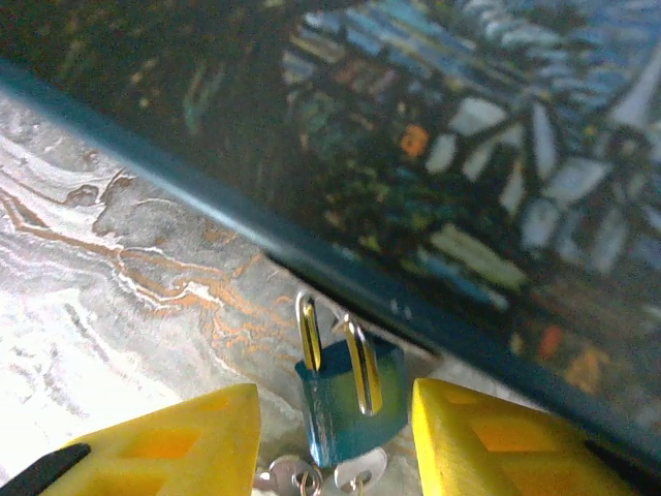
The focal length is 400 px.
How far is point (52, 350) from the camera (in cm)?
11.3
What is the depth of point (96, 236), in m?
0.116
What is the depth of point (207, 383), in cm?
10.9
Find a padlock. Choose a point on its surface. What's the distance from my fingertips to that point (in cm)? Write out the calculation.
Where the fingertips would meet: pixel (336, 401), depth ≈ 9.3 cm
Padlock: pixel (354, 377), depth ≈ 9.4 cm
Forward = object depth - fingertip depth = 9.4 - 9.3 = 0.1 cm
Right of the fingertips ≈ 0.4 cm
Down from the fingertips ≈ -0.5 cm
Straight-line distance = sqrt(forward^2 + right^2 + down^2) = sqrt(0.1^2 + 0.4^2 + (-0.5)^2) = 0.6 cm
